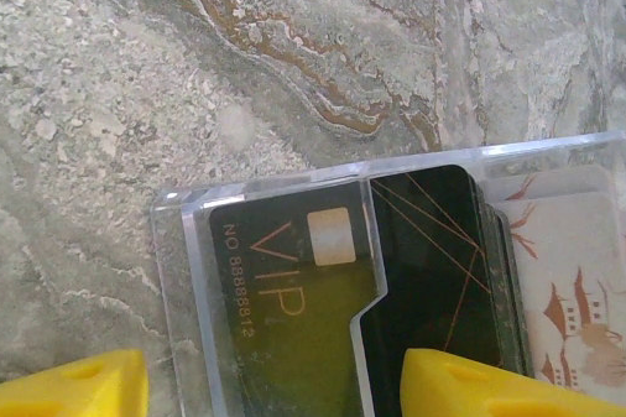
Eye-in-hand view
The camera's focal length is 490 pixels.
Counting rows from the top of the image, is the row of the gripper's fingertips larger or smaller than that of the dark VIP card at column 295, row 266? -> larger
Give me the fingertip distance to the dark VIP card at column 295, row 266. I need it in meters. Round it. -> 0.02 m
